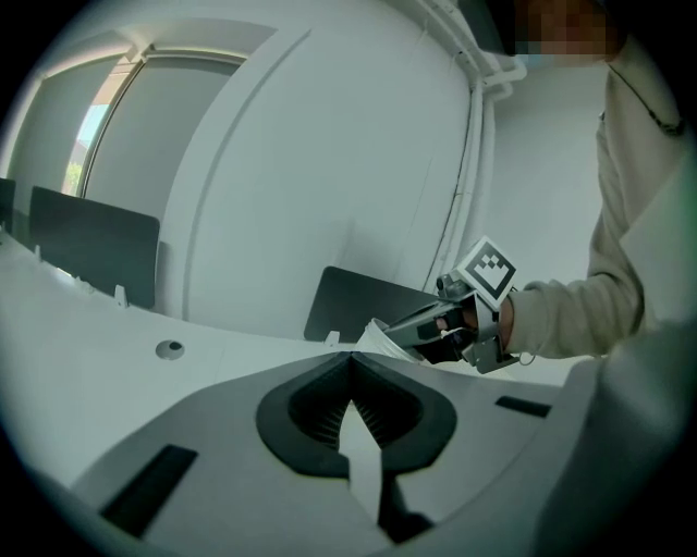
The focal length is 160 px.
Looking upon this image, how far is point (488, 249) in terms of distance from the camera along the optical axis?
17.5cm

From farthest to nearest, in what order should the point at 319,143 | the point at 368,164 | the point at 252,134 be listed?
1. the point at 368,164
2. the point at 319,143
3. the point at 252,134

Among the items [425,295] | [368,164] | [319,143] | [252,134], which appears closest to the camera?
[252,134]

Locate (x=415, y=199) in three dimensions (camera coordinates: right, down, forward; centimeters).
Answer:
(29.2, -31.6, 62.6)

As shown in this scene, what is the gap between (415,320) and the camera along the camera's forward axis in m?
0.195

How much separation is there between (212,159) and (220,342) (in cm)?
46.9

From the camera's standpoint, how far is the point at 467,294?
172 millimetres

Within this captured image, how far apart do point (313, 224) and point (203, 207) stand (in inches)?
12.34

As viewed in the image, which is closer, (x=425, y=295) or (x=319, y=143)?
(x=319, y=143)

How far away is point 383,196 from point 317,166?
256 mm

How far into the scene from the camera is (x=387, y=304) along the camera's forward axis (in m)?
0.554

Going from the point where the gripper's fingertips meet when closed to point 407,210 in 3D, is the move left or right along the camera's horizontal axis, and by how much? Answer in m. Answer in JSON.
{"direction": "right", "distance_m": 0.244}

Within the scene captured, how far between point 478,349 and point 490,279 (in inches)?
3.63

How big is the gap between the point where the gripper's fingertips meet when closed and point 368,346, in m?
0.078

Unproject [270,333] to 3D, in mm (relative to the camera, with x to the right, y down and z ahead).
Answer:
(-245, 192, 491)

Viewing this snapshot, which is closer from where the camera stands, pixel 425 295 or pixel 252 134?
pixel 252 134

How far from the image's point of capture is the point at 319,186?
459mm

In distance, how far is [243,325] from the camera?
45.3 centimetres

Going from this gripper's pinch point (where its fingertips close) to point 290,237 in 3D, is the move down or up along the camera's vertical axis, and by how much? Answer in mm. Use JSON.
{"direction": "up", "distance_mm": 162}

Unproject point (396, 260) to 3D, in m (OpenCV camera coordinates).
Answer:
(0.208, -0.057, 0.651)

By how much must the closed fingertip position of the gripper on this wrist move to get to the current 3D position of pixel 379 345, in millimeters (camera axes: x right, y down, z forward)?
(29, 26, 63)

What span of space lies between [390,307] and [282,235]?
42.5cm

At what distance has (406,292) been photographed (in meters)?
0.576

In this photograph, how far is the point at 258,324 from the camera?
47.1 cm

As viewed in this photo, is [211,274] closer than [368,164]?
Yes

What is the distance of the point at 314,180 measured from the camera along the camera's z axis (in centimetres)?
44.7

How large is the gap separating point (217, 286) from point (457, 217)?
1.059 m
